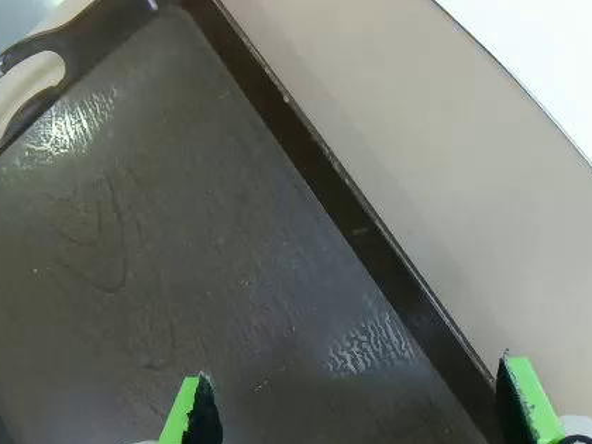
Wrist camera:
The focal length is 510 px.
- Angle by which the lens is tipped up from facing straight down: 15°
